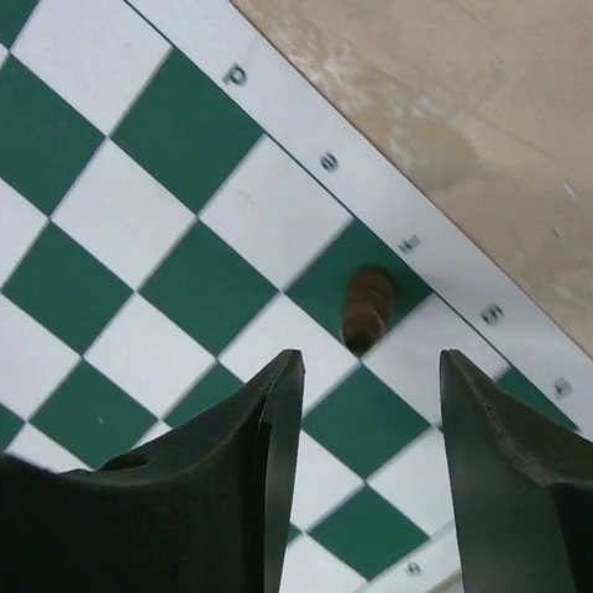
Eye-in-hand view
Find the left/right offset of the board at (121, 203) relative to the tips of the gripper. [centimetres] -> left 8.3
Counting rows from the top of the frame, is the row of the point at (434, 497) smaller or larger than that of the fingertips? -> larger
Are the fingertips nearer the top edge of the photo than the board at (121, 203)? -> no
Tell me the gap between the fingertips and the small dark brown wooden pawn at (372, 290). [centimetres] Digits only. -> 2.4
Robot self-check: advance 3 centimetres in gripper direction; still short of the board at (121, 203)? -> yes
